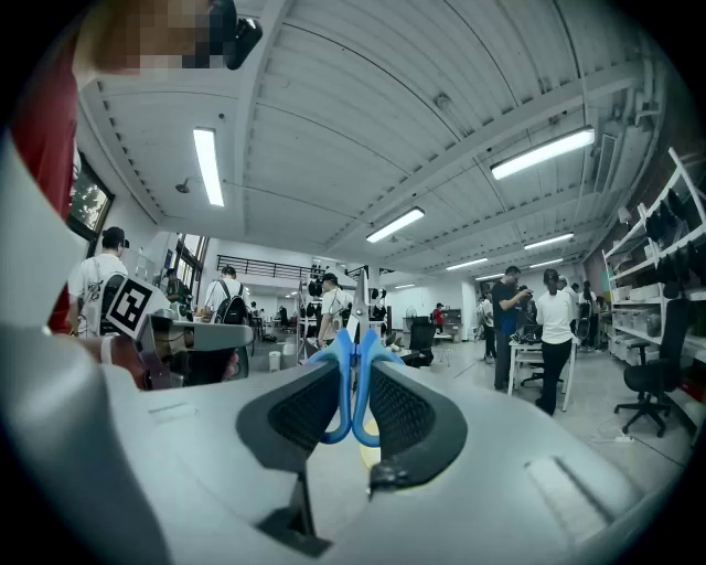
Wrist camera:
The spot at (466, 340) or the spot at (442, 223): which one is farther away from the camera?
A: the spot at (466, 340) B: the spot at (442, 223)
A

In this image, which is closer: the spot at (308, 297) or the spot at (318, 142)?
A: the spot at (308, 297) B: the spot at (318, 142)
B

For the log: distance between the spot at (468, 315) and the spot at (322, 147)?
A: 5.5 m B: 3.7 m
A

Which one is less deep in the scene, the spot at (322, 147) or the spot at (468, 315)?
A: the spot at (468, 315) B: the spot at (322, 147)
B

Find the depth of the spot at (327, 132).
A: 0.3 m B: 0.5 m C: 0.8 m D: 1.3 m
D

